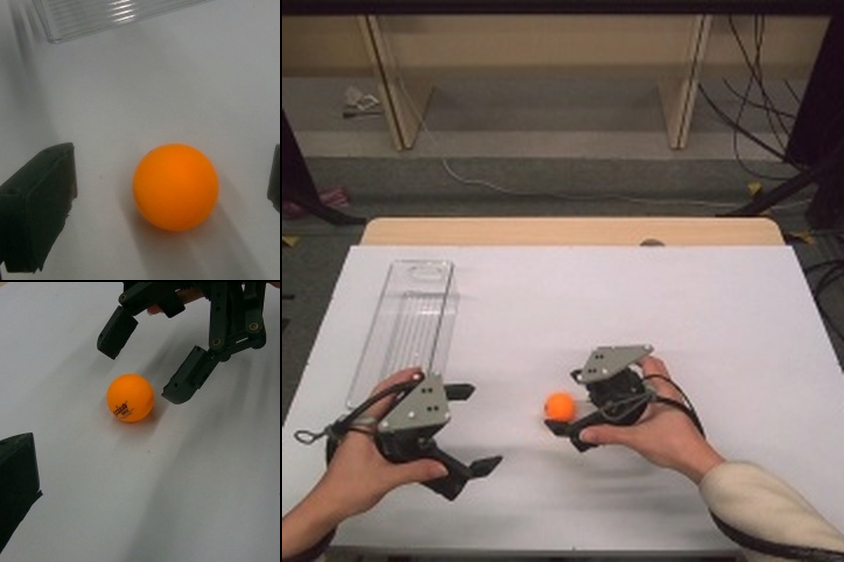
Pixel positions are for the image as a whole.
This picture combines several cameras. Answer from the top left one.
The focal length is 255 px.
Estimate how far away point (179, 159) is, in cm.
11.0
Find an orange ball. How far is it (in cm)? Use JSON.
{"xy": [176, 187], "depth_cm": 10.6}
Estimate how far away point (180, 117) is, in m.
0.174
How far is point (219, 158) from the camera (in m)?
0.155
